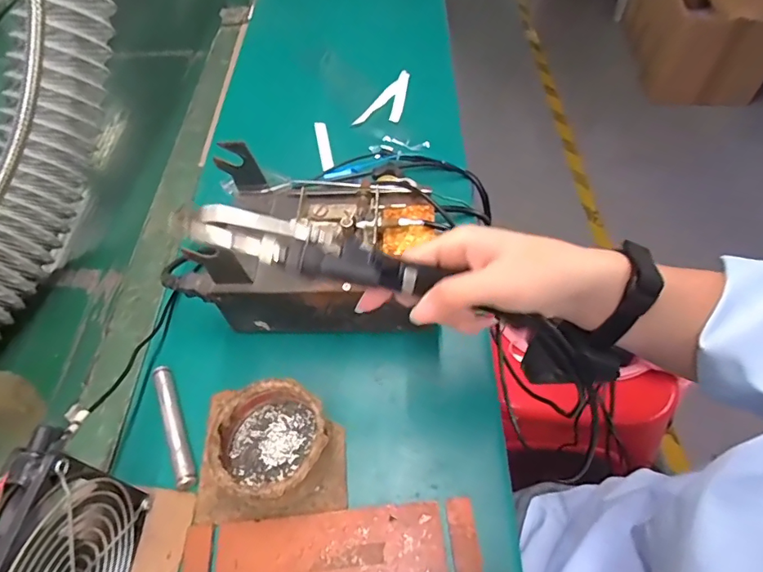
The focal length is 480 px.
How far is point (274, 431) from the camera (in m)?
0.331
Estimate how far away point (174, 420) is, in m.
0.372
